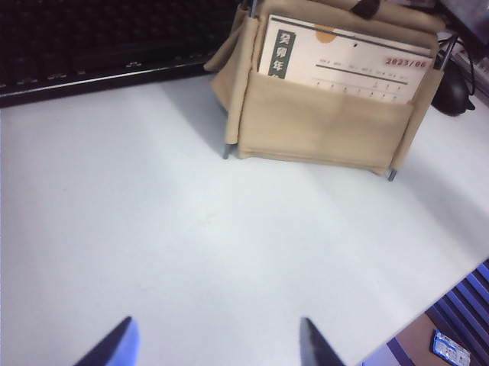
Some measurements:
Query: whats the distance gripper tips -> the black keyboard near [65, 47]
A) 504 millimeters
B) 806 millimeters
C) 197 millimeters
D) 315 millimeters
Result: D)
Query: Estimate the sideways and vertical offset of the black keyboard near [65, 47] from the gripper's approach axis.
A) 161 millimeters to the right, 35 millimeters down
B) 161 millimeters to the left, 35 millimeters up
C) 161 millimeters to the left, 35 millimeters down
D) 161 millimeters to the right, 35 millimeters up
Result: B)
